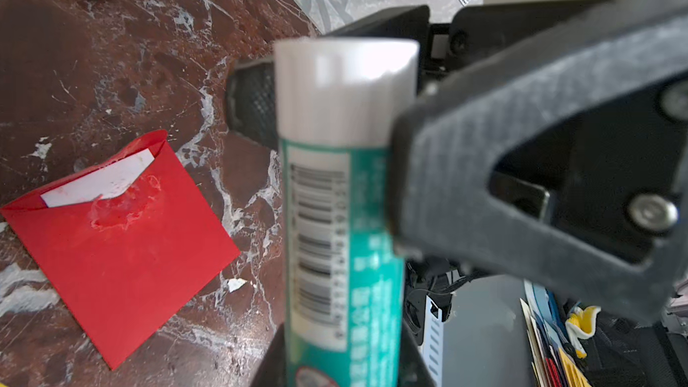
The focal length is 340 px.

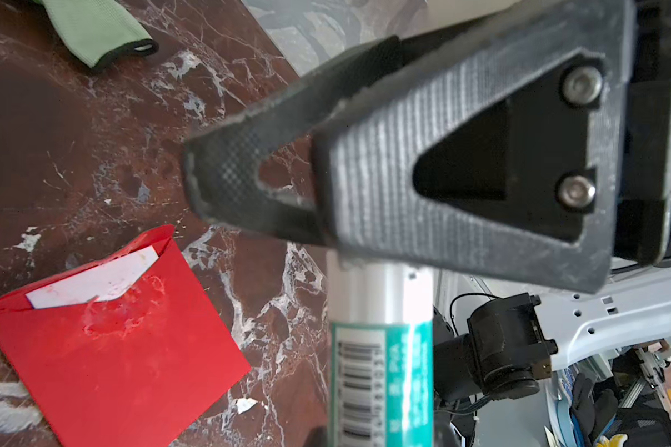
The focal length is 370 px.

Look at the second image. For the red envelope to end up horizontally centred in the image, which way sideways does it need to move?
right
